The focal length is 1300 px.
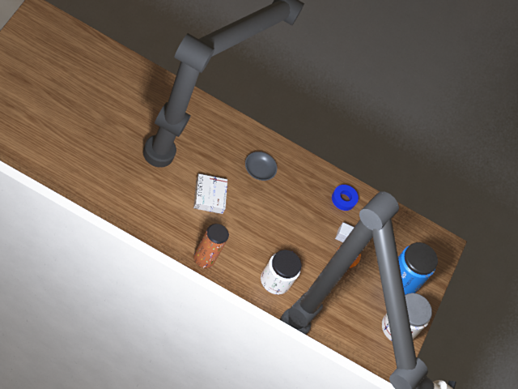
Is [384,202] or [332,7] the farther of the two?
[332,7]

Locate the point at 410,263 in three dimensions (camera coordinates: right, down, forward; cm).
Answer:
(36.2, 16.5, 309.2)

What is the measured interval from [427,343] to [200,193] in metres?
1.29

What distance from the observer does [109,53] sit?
10.836 feet

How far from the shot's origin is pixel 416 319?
3032 mm

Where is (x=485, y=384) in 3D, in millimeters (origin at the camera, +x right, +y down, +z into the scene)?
(718, 602, 4108)

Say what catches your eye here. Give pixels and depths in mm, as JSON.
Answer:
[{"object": "bowl", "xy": [261, 166], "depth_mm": 3258}, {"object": "block", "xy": [343, 232], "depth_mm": 3195}]

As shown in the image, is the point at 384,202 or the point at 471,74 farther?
the point at 471,74

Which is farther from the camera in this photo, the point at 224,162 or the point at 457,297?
the point at 457,297

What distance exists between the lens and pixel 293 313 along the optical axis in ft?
9.72

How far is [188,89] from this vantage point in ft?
9.33

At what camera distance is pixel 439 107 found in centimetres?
462.3

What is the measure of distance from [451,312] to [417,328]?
1.19m

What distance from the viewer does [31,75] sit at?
3203mm

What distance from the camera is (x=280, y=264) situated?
3021 mm

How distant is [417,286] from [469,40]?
1.90m

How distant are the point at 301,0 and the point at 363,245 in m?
2.17

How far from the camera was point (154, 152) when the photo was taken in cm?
315.2
